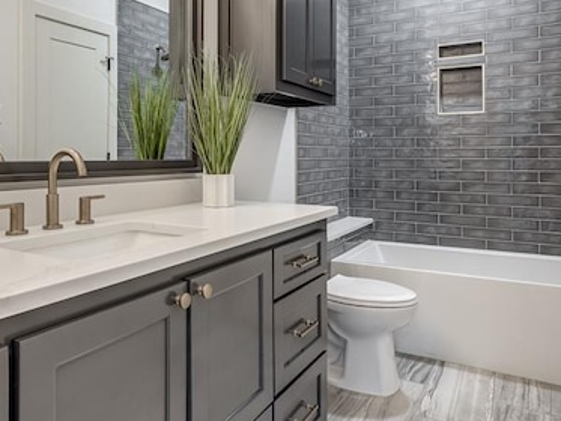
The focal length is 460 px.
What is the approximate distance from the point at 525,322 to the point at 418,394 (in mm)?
703

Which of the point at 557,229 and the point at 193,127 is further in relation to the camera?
the point at 557,229

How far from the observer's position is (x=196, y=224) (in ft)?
4.51

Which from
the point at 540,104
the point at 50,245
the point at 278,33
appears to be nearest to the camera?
the point at 50,245

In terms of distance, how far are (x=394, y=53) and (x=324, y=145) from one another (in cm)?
95

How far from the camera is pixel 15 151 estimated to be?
4.08 feet

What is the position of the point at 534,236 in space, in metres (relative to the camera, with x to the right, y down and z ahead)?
(1.69, 0.16, 3.19)

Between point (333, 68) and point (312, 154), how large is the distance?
0.78 metres

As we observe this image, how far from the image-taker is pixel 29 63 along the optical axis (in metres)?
1.25

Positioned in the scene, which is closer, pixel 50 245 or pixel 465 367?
pixel 50 245

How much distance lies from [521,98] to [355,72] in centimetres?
119

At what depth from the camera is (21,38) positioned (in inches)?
48.4

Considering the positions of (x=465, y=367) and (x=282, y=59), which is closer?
(x=282, y=59)

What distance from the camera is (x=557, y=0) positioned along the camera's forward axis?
294 centimetres

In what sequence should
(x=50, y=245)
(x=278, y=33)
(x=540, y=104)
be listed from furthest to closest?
(x=540, y=104) → (x=278, y=33) → (x=50, y=245)

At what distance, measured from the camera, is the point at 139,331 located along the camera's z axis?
3.07 feet

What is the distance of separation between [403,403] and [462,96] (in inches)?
84.1

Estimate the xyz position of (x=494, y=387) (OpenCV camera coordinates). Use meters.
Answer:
(1.06, 0.87, 2.48)

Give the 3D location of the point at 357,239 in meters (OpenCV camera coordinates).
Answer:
(0.55, 0.19, 3.39)

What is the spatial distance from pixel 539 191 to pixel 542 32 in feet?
3.48

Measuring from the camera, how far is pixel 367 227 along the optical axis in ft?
11.5

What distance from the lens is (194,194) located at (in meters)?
1.97

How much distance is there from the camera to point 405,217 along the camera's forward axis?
3.58 m
